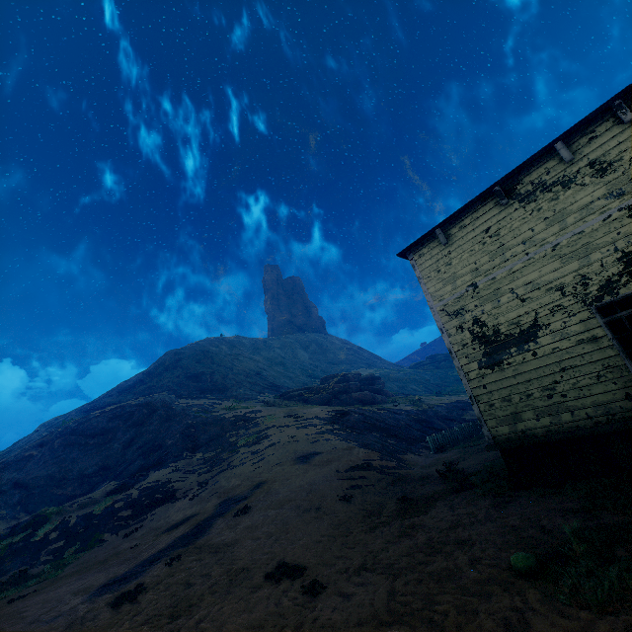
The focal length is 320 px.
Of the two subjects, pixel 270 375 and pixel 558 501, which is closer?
pixel 558 501

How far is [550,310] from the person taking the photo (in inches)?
292

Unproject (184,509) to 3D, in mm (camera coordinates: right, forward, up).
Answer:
(-5854, 14031, -8572)

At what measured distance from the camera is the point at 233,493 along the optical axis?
43.6ft

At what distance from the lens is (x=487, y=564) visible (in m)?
4.59

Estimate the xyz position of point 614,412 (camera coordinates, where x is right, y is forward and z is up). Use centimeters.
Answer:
(614, 649, -198)

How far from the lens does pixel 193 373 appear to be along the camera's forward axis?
138 ft

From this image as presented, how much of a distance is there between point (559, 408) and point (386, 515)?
16.4 ft

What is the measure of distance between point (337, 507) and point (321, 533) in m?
1.87

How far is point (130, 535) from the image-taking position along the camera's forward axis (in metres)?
13.8

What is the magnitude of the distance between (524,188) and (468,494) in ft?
26.5

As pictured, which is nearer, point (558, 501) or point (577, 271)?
point (558, 501)

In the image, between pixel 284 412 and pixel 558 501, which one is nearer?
pixel 558 501

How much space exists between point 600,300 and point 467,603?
6.44 meters

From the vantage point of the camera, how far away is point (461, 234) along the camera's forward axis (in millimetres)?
9109

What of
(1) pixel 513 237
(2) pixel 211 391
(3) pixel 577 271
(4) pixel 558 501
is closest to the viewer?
(4) pixel 558 501

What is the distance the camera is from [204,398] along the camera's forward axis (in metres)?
35.5

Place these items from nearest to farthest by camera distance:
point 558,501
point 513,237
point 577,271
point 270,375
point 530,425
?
1. point 558,501
2. point 577,271
3. point 530,425
4. point 513,237
5. point 270,375

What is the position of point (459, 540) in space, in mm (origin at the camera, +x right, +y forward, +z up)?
(2586, 5688, -4043)

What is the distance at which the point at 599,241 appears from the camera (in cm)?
684

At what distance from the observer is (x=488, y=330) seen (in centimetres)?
842

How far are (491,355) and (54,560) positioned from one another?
1989 centimetres

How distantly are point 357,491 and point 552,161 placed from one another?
36.4 ft
